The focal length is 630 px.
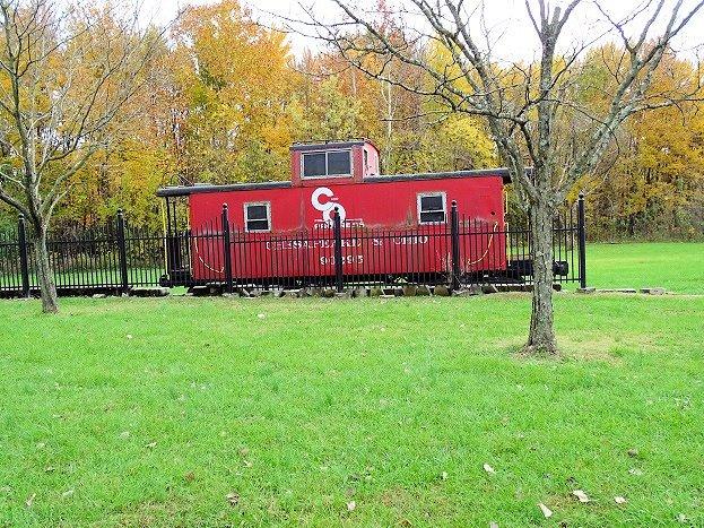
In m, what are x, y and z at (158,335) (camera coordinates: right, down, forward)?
(-2.54, 0.94, 8.30)

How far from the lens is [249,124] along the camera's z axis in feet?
92.5

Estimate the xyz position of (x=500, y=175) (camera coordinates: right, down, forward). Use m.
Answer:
(3.06, -1.82, 13.02)

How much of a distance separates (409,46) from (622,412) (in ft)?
14.1

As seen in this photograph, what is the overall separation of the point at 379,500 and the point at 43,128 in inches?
652

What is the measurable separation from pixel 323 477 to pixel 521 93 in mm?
5316

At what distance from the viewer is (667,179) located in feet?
125

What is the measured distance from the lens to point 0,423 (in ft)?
15.3

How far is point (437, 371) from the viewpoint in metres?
5.82

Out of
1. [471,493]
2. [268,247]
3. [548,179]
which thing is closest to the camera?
[471,493]

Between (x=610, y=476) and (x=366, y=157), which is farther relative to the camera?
(x=366, y=157)

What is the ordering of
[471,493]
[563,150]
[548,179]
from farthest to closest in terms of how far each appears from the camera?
[563,150]
[548,179]
[471,493]

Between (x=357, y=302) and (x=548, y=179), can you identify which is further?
(x=357, y=302)

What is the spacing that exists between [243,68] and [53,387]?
2417cm

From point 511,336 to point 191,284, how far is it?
870cm

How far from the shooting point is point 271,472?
3.71 m

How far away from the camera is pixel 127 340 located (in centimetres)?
787

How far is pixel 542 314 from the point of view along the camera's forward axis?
6480 millimetres

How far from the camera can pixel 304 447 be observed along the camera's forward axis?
4059 millimetres

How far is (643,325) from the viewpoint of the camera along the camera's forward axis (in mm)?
8203

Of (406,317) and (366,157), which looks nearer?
(406,317)

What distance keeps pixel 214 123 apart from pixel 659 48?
24.4m

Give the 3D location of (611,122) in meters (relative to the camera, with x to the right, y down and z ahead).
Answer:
(2.48, -1.35, 6.00)
